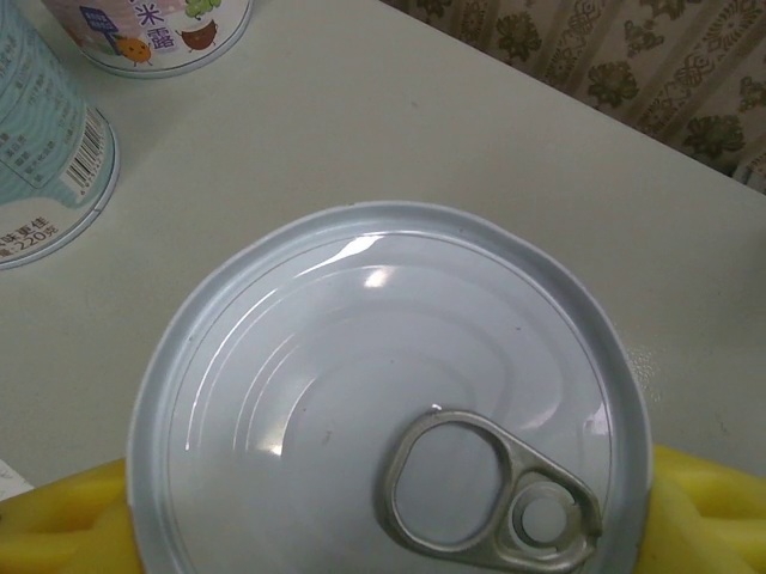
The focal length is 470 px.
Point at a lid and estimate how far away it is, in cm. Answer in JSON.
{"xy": [391, 391], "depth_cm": 7.0}
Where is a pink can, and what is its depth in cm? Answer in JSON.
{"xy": [137, 38], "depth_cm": 16.3}
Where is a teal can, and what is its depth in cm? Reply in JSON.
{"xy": [60, 156], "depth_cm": 13.7}
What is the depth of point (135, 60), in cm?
17.1
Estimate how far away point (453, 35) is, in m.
0.694
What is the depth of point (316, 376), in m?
0.070
